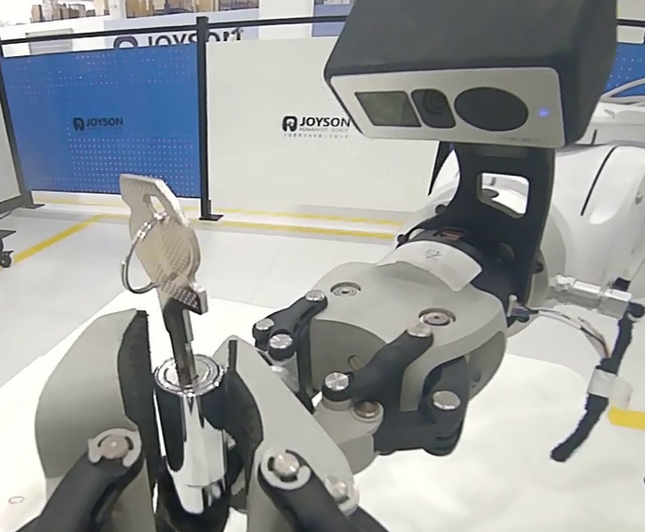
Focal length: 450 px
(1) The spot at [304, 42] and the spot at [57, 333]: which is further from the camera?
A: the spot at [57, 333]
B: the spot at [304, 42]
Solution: B: the spot at [304, 42]
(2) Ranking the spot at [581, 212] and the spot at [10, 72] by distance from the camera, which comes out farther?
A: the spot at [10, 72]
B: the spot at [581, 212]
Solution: A: the spot at [10, 72]
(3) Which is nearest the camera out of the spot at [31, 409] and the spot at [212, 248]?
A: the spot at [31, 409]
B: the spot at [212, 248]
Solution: A: the spot at [31, 409]
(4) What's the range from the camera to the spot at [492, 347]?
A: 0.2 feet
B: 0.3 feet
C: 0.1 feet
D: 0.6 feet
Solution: D: 0.6 feet
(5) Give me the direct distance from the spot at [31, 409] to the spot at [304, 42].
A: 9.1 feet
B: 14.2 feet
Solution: A: 9.1 feet
